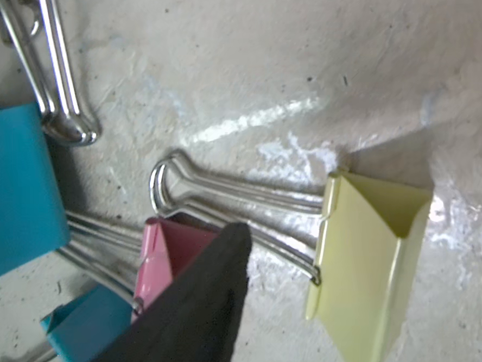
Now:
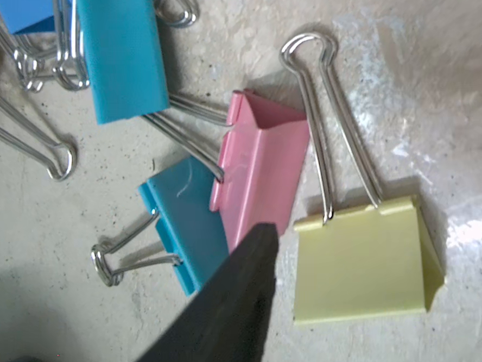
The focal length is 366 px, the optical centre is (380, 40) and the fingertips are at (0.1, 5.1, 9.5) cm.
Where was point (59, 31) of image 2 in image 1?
out of view
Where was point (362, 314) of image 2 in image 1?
out of view
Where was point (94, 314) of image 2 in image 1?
out of view
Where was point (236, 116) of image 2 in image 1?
[151, 248]
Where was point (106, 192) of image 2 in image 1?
[2, 314]
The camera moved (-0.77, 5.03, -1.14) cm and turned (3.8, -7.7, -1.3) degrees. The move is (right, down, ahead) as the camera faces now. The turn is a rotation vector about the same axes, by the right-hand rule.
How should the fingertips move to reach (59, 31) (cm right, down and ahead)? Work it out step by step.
Match in image 1: out of view, so can't triangulate
Estimated depth: about 16.5 cm
Right of the camera = (x - centre x) * depth / focal length = (59 - 380) * 16.5 / 366 = -14.5 cm
Down from the camera = (y - centre y) * depth / focal length = (31 - 40) * 16.5 / 366 = -0.4 cm
Offset = (right, down, depth) - fingertips = (-14.5, -0.4, 16.5) - (0.1, 5.1, 9.5) = (-14.6, -5.5, 7.0) cm
Between the fingers? no
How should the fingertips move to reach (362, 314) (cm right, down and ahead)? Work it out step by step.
Match in image 1: out of view, so can't triangulate
Estimated depth: about 12.4 cm
Right of the camera: about -0.6 cm
Down from the camera: about 8.7 cm
Offset = (right, down, depth) - fingertips = (-0.6, 8.7, 12.4) - (0.1, 5.1, 9.5) = (-0.7, 3.6, 2.9) cm
Between the fingers? no
